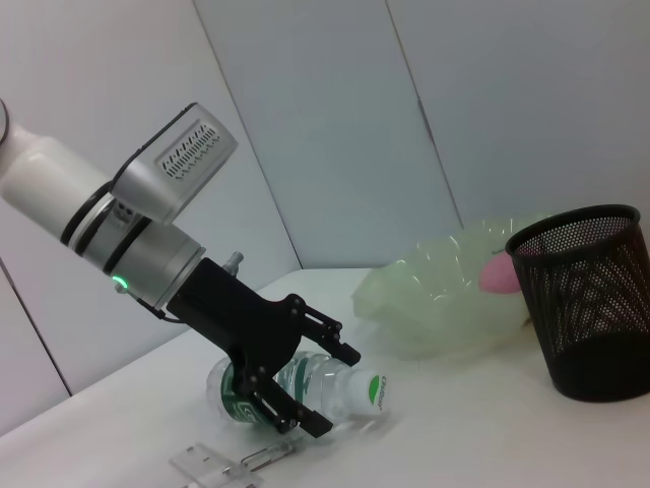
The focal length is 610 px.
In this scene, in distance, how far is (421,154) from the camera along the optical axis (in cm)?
70.9

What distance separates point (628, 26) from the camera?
0.478m

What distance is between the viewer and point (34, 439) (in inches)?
28.32

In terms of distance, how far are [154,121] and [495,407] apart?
2.211ft

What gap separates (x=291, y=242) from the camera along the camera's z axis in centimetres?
104.0

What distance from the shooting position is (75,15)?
84.6cm

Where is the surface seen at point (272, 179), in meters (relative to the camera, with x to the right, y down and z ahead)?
(-0.095, -0.107, 0.997)

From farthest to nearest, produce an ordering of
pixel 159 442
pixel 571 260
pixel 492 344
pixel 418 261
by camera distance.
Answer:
pixel 418 261 → pixel 159 442 → pixel 492 344 → pixel 571 260

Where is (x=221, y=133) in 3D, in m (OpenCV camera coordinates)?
(-0.069, -0.070, 0.388)

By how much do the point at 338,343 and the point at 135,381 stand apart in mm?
406

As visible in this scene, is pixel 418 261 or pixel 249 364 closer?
pixel 249 364

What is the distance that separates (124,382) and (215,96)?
1.482 ft

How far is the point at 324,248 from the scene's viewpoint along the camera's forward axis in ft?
3.171

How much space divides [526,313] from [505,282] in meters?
0.031

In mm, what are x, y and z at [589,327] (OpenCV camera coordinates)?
(158, 51, 381)

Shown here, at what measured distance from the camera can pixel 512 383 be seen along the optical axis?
45.3 cm

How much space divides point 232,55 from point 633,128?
1.993 feet

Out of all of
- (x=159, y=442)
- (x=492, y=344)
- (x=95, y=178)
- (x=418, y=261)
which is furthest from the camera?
(x=418, y=261)

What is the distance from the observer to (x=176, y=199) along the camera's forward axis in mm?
365

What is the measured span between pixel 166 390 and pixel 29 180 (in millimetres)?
374

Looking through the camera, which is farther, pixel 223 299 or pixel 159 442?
pixel 159 442

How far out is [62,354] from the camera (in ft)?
2.735

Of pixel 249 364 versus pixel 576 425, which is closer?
pixel 576 425
